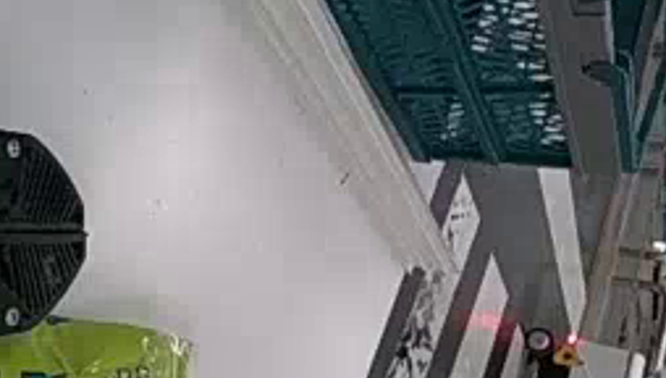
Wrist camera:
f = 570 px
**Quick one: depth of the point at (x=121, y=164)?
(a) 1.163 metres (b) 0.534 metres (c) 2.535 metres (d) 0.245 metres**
d

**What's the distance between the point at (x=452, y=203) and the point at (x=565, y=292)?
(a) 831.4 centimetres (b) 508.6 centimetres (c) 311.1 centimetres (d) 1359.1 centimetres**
c

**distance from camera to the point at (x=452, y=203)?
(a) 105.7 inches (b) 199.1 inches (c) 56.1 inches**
a

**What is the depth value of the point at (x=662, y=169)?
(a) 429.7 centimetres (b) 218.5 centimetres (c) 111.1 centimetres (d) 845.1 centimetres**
d

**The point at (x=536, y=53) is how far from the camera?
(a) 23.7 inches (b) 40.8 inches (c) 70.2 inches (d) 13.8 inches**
d

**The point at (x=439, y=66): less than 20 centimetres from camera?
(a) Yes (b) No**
b

